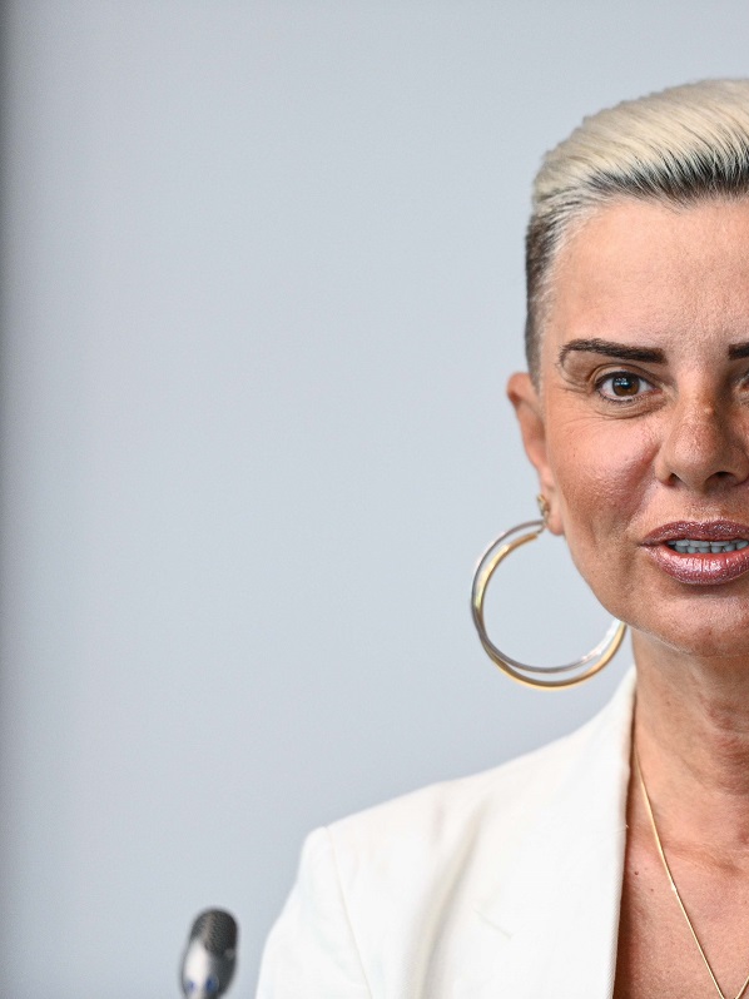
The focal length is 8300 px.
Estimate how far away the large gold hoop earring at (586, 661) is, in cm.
336.5
